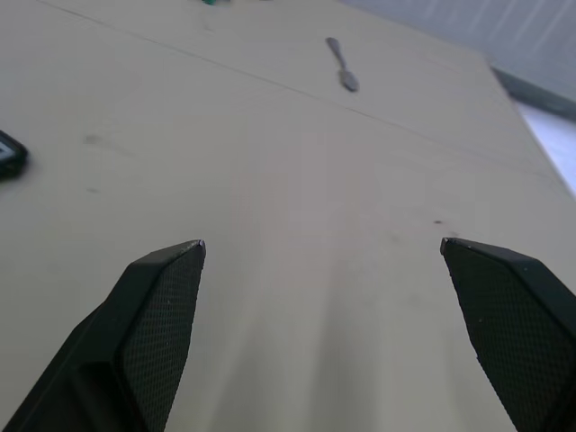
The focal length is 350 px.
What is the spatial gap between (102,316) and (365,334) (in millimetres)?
119

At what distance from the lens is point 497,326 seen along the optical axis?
0.077 m

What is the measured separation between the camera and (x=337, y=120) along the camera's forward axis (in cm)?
29.1

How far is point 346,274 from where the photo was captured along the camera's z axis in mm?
175

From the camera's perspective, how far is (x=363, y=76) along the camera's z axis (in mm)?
375

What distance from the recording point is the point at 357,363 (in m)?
0.145

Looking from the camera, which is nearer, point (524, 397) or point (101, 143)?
point (524, 397)

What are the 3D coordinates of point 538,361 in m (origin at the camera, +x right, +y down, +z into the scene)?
(0.046, 0.027, 0.065)

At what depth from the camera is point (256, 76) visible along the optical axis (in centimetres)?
30.6

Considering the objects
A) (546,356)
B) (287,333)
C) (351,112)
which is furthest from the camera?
(351,112)

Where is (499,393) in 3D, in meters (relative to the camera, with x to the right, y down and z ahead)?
(0.045, 0.038, 0.075)

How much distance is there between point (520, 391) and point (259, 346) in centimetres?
9.0

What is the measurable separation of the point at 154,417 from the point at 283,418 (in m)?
0.068

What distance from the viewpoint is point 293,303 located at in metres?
0.156

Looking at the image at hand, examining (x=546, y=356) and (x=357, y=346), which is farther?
(x=357, y=346)

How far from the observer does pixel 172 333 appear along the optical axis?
0.252 feet

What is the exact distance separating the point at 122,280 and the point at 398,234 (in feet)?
0.550

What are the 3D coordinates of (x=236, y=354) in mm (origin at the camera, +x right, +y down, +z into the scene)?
(-20, 52, 132)

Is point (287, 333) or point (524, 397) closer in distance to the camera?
point (524, 397)

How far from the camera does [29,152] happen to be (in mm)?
172

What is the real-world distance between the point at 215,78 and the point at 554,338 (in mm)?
279

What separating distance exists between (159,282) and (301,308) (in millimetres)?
94

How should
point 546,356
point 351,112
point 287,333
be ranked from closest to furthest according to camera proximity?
point 546,356 < point 287,333 < point 351,112
